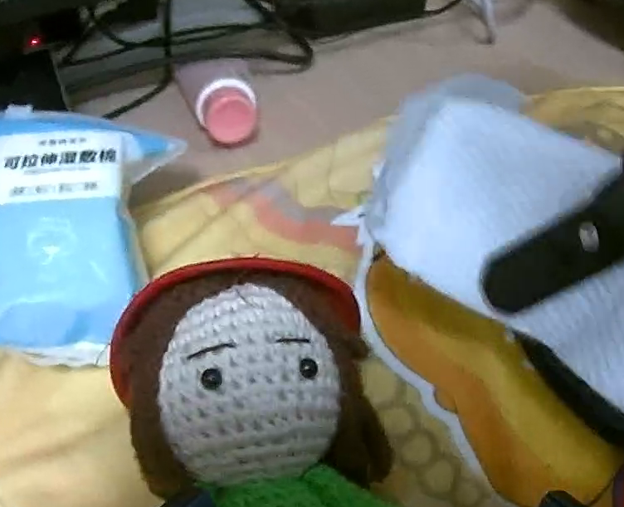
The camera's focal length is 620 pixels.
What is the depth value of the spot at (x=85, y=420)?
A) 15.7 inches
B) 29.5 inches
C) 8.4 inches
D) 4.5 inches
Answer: C
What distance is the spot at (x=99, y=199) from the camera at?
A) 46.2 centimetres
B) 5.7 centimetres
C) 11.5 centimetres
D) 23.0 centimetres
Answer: D
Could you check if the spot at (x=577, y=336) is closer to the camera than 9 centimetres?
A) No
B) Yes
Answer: A
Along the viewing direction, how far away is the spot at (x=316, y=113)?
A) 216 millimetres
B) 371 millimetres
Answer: B
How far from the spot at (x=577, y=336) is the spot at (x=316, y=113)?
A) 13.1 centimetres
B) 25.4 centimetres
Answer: B
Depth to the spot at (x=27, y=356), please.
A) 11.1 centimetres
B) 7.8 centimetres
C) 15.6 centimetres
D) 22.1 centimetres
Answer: D
